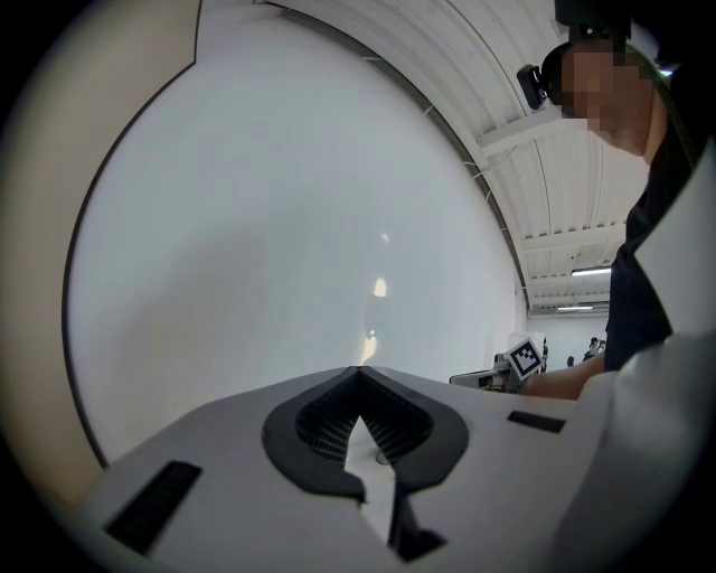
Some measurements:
Q: how far is the point at [512, 236] from the point at [338, 271] in real life
No need to be exact.
A: About 2.80m.
Q: how far is the point at [470, 297] from the point at [333, 196] in real life
No need to be exact.
A: About 0.97m.
Q: how far is the point at [217, 343] from the point at [338, 293] in real life
No need to be exact.
A: About 0.29m.
Q: I need to know: is the point at [338, 293] over 0.9m from the camera? True or false?
A: False.
Q: the camera and the point at [470, 297] less than 2m apart? True or false?
A: True.
Q: camera to the point at [333, 196] longer than camera to the point at [512, 236]? True or false?
A: False.
Q: Looking at this photo, what's the depth of the point at [217, 343]? No need to be exact.
A: About 0.26m.
Q: What depth would a depth sensor at the camera report for the point at [375, 353]? No need to be exact.
A: About 0.48m.
